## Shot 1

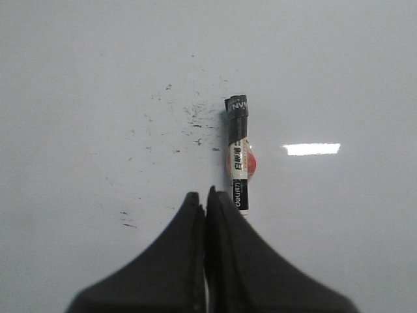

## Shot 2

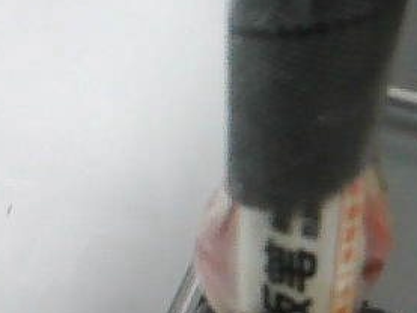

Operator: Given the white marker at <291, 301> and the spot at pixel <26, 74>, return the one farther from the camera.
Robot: The spot at pixel <26, 74> is more distant.
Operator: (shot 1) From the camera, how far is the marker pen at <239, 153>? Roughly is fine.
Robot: It's 30 centimetres away.
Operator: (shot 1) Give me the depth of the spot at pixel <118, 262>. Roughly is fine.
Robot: Close to 32 centimetres.
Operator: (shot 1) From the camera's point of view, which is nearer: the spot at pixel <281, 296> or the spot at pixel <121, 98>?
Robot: The spot at pixel <281, 296> is the nearer one.
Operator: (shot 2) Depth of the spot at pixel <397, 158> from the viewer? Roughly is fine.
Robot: I'd estimate 134 centimetres.
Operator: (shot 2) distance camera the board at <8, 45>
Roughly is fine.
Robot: The depth is 39 centimetres.
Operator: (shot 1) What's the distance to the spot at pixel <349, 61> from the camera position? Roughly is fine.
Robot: Close to 33 centimetres.
